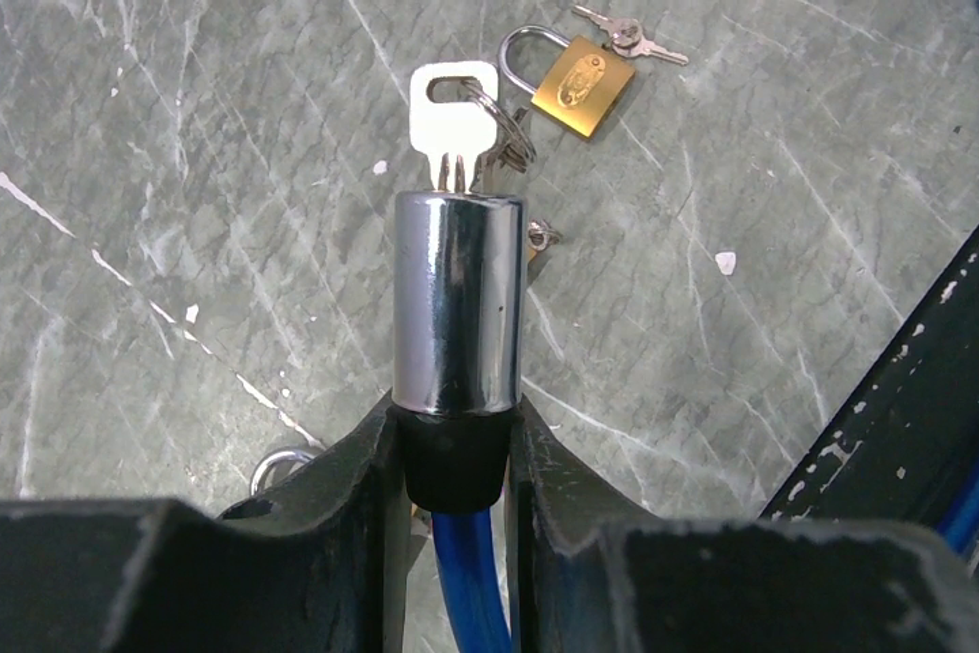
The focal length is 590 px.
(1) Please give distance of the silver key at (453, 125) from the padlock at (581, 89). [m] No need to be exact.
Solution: 0.16 m
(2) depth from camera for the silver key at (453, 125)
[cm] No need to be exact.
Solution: 11 cm
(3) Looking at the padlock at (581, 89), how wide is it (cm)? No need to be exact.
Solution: 4 cm
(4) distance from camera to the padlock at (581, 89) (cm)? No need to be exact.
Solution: 25 cm
